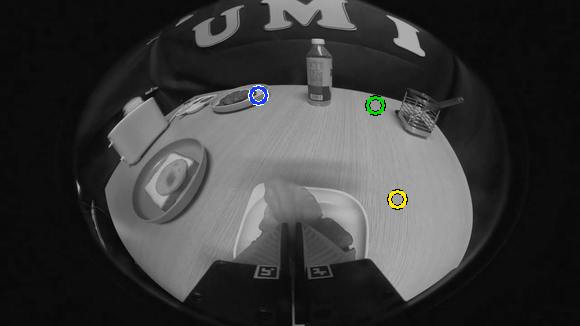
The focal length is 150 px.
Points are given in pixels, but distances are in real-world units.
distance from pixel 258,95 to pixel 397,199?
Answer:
Approx. 43.0 cm
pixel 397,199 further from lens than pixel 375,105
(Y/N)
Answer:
N
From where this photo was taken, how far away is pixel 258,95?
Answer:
Approx. 36.7 cm
